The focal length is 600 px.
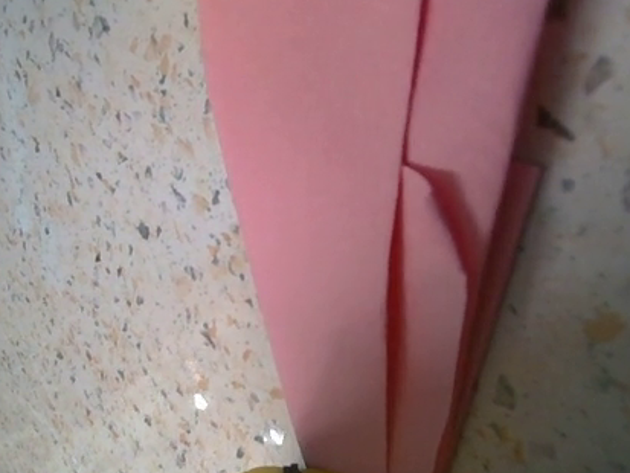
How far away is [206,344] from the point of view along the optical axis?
0.105 metres

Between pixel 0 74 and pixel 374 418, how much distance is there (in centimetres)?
12.3

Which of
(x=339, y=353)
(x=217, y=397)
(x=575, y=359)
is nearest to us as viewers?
(x=575, y=359)

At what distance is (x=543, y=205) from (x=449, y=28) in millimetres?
19

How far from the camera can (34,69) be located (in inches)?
5.07

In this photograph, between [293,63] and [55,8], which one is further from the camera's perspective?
[55,8]

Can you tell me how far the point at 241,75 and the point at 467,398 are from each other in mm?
49

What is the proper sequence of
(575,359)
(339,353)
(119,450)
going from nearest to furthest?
(575,359) → (339,353) → (119,450)

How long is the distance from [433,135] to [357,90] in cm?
1.1

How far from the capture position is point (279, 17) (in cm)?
7.3

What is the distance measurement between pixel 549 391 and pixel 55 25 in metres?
0.110

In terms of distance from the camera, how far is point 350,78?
6.8cm

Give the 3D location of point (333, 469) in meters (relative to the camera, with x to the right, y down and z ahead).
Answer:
(0.003, 0.034, 0.085)

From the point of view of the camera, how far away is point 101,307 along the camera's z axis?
0.437 ft

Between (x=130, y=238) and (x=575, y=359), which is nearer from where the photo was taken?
(x=575, y=359)

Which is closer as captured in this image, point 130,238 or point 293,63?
point 293,63

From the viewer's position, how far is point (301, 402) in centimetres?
8.6

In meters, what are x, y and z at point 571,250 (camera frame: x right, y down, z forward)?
(0.024, 0.001, 0.057)

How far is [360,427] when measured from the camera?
0.079m

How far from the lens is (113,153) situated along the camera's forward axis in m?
0.113

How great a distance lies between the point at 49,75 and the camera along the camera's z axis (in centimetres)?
12.4

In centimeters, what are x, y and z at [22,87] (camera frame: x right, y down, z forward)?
(-6.7, -3.4, 13.6)
